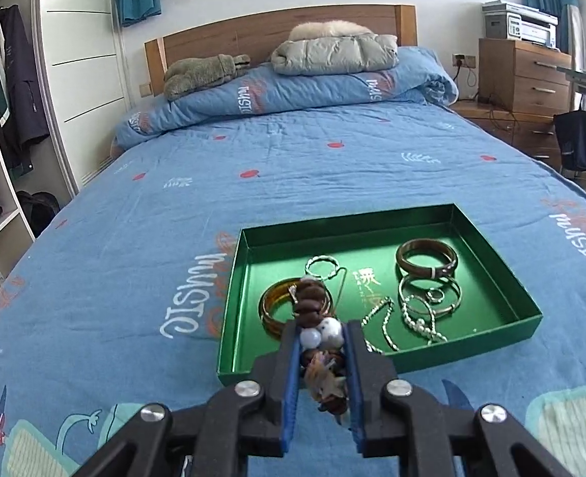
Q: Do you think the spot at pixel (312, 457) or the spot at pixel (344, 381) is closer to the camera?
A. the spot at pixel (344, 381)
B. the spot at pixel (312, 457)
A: A
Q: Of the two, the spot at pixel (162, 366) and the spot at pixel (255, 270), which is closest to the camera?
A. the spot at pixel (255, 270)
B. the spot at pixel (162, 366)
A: B
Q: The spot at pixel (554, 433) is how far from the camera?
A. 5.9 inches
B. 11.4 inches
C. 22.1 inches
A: A
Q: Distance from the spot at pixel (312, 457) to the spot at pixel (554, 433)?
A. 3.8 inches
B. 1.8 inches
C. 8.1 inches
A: C
